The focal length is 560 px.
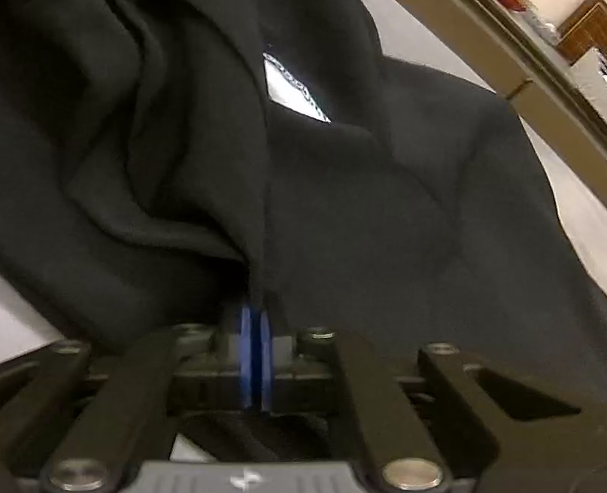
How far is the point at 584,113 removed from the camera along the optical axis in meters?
1.42

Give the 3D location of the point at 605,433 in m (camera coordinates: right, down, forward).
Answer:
(0.043, 0.028, 0.068)

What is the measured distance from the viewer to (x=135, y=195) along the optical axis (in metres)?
0.15

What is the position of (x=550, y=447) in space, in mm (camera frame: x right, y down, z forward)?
(33, 28, 66)

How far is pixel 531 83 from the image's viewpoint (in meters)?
1.36

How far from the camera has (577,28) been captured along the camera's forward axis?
5.029 feet

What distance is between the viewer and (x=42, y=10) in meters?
0.14

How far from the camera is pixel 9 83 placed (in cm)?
14.1

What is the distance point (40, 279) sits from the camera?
5.01 inches

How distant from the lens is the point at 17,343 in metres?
0.12

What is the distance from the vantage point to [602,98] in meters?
1.36
